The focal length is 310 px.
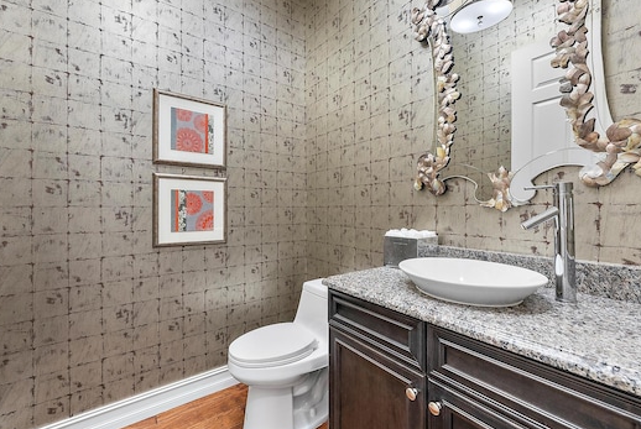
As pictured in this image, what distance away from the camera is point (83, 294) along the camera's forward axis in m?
1.50

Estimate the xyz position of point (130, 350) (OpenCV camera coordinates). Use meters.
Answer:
(-1.06, 0.75, 1.64)

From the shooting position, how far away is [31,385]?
138 centimetres

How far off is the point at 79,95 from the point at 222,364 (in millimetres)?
1770

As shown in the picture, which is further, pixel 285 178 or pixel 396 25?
pixel 285 178

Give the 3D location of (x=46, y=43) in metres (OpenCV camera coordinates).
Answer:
(-1.33, -0.83, 1.38)

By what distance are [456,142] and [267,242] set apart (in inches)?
53.8

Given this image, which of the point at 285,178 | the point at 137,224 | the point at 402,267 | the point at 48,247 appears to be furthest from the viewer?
the point at 285,178

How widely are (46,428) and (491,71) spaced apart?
8.66ft

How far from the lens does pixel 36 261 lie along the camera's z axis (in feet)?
4.53

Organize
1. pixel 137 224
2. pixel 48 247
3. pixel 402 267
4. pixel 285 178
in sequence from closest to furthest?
pixel 402 267 → pixel 48 247 → pixel 137 224 → pixel 285 178

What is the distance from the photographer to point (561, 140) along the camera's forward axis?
3.88 ft

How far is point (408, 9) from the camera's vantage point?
5.49 feet

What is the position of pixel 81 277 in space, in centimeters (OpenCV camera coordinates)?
(-123, 32, 149)

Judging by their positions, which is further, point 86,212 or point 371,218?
point 371,218

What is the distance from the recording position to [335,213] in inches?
85.2

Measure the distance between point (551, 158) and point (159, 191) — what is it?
6.12 ft

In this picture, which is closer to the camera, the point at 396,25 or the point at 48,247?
the point at 48,247

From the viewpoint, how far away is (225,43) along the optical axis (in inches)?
77.2

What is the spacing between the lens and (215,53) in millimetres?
1923

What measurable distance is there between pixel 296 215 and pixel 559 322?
5.76 feet

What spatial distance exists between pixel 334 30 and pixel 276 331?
2.02 metres

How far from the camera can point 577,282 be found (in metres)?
1.12
